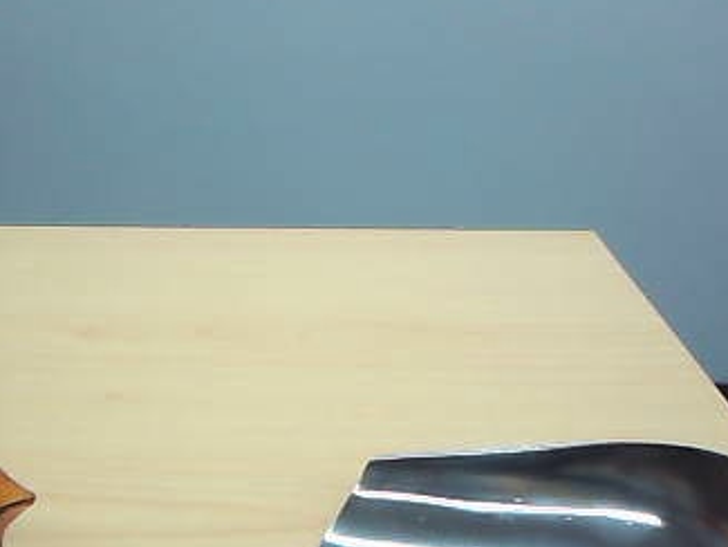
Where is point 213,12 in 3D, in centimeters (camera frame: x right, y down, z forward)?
(-24.1, -41.8, 164.0)

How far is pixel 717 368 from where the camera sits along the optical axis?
83.41 inches

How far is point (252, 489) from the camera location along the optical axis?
443 millimetres

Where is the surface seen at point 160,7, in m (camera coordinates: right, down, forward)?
(-0.324, -0.421, 1.618)

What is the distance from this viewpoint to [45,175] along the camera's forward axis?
168.8 cm

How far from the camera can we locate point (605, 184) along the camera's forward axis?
191.1 cm

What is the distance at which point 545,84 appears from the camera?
1808mm

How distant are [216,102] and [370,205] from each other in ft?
1.100

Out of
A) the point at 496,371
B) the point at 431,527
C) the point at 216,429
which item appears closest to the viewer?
the point at 431,527

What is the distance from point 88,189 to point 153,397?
1.263 m

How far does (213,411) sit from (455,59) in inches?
52.88

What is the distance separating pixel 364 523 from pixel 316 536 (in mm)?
25

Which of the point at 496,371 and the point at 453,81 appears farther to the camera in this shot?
the point at 453,81

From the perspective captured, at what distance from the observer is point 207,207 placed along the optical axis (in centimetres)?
177.1

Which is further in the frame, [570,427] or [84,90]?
[84,90]

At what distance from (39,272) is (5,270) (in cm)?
2.4

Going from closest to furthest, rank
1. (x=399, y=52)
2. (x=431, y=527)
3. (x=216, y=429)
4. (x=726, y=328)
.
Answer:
(x=431, y=527)
(x=216, y=429)
(x=399, y=52)
(x=726, y=328)

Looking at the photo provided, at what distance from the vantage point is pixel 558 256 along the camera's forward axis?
734 millimetres

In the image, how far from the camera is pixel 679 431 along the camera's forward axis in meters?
0.509

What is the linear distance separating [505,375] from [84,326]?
0.811ft

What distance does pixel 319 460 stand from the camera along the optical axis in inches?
18.48

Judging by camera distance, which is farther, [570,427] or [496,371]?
[496,371]

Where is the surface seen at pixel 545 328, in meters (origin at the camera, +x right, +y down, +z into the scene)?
(0.109, 0.033, 0.620)
